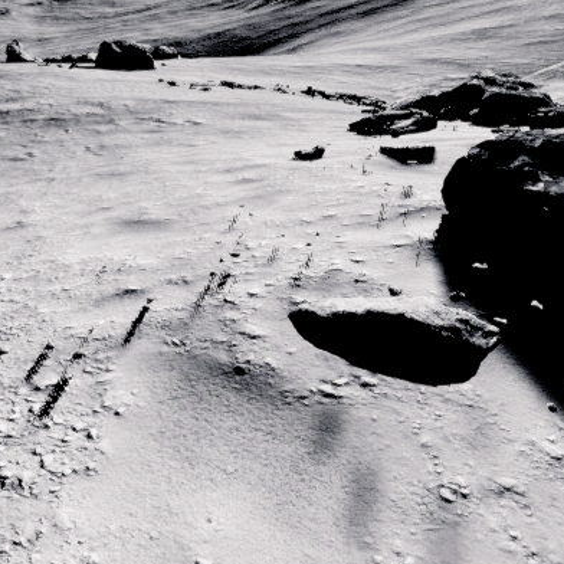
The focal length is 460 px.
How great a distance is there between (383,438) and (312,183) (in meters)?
4.65

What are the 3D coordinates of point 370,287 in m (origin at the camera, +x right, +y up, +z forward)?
(0.55, -0.03, 3.08)

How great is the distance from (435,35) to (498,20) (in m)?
11.0

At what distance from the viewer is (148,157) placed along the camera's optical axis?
11311 mm

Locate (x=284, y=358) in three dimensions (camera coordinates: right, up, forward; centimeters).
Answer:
(0, -41, 247)

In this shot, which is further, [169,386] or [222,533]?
[169,386]

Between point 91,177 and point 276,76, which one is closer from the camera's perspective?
point 91,177

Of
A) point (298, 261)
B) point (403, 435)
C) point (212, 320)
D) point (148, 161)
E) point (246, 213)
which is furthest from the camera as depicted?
point (148, 161)

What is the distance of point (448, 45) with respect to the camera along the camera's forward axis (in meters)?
66.1

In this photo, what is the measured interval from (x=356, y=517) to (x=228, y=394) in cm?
80

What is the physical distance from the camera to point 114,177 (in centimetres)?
908

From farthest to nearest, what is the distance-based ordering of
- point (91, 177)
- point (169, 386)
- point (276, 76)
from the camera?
point (276, 76), point (91, 177), point (169, 386)

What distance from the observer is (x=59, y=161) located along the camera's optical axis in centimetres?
1197

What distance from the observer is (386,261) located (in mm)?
3384

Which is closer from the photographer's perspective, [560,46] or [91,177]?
[91,177]

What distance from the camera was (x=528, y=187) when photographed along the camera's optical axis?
3.14 meters

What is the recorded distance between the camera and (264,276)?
330 cm

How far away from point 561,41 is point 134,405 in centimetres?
7294

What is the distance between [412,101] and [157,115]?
54.4 ft

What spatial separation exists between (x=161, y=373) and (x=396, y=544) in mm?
1319

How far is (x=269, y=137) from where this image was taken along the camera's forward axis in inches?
518

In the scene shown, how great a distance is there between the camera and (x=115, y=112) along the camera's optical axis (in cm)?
1852

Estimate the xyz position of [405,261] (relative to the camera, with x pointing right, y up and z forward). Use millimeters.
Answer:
(835, 149, 3374)
